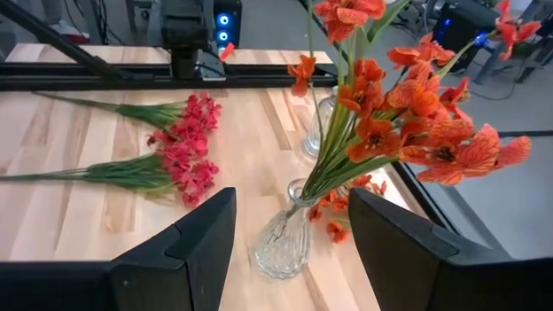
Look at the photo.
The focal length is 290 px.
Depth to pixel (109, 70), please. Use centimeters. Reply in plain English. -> The camera sees pixel (109, 70) at a depth of 54.8 cm.
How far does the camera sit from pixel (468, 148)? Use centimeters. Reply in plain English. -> The z-distance from the camera to pixel (468, 148) is 12.6 cm.
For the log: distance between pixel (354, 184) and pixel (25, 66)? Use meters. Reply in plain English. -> Pixel (354, 184) and pixel (25, 66) are 0.662 m apart.
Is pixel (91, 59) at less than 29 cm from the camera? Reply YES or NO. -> NO
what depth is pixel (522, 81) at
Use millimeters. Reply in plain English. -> Pixel (522, 81) has a depth from the camera of 2990 mm.
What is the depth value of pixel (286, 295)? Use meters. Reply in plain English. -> Measured from the camera, pixel (286, 295) is 0.354 m away.
